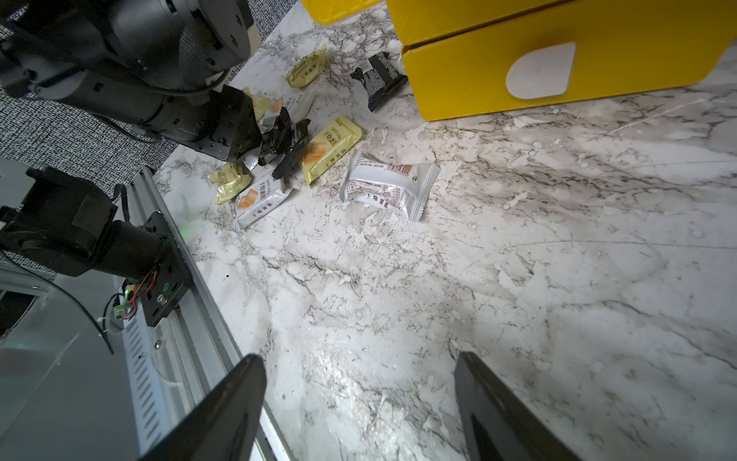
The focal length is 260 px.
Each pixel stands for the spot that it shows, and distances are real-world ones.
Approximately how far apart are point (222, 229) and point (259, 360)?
0.982 ft

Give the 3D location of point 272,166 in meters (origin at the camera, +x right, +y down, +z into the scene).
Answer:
(-0.120, -0.075, 0.360)

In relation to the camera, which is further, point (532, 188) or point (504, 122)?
point (504, 122)

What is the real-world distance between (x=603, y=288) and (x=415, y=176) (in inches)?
5.59

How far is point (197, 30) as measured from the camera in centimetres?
13.8

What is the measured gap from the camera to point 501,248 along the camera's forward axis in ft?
0.61

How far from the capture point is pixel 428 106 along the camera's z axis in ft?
0.79

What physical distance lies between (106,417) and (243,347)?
20.2cm

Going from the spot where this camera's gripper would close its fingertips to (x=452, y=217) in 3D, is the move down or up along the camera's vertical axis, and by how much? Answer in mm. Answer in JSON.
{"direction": "up", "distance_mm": 55}

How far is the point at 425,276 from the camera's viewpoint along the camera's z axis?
20.1 cm

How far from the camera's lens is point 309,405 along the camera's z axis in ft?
0.65

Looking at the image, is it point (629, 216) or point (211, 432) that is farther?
point (629, 216)

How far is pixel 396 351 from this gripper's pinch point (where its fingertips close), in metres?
0.10

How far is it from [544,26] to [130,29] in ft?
0.80

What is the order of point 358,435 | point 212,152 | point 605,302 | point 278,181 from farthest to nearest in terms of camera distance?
point 278,181, point 212,152, point 358,435, point 605,302

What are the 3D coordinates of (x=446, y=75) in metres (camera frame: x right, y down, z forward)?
(0.071, -0.111, 0.208)

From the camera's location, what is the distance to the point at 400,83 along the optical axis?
295mm

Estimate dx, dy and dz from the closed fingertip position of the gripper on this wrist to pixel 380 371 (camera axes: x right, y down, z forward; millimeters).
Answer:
(15, 48, 91)

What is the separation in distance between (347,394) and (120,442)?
0.873 feet

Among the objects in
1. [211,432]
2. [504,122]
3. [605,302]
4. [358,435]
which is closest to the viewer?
[211,432]

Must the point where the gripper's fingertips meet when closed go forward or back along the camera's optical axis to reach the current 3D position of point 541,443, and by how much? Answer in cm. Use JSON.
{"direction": "back", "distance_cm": 3.7}

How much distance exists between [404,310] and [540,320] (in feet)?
0.28

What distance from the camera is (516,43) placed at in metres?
0.17

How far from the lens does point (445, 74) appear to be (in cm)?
20.8

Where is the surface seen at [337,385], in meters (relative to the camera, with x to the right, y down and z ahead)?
(-0.016, 0.114, 0.195)

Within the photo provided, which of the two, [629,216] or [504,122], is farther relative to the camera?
[504,122]

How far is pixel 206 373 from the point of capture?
10.08 inches
